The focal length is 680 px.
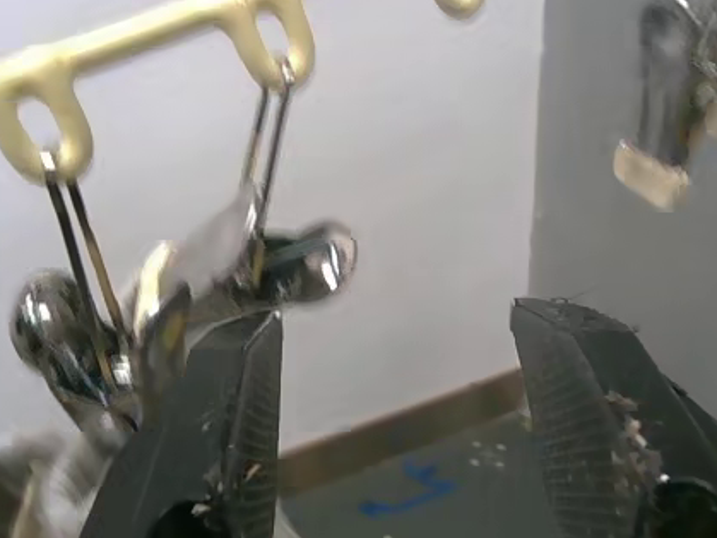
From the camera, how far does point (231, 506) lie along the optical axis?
0.215 feet

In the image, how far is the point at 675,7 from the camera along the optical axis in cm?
18.5

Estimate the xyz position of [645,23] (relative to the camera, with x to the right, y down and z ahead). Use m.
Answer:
(0.083, -0.071, 0.193)

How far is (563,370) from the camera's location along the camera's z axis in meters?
0.08

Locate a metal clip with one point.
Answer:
(230,269)

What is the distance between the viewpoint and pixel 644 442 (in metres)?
0.07

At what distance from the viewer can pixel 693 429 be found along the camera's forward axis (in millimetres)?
69

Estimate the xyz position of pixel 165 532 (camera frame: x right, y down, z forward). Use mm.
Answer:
(-18, 25, 62)

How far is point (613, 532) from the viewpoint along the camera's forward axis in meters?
0.07

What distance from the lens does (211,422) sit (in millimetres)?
71

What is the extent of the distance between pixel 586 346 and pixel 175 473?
5.0cm

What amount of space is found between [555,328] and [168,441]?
5.1 cm

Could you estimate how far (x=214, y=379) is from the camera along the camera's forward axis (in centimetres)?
7.7
